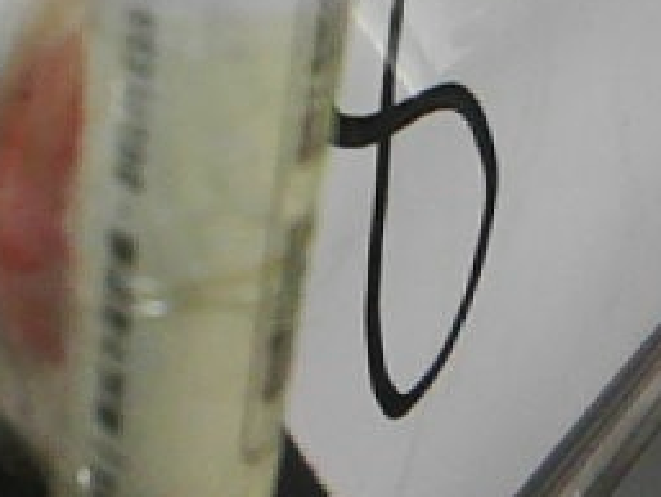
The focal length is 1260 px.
In this image, the depth of the point at (299,106) is roughly seven centimetres.
Seen from the camera, the point at (255,238) lies at a depth of seven centimetres.
Between the point at (219,171) and the point at (37,140), the more distant from the lens is the point at (37,140).
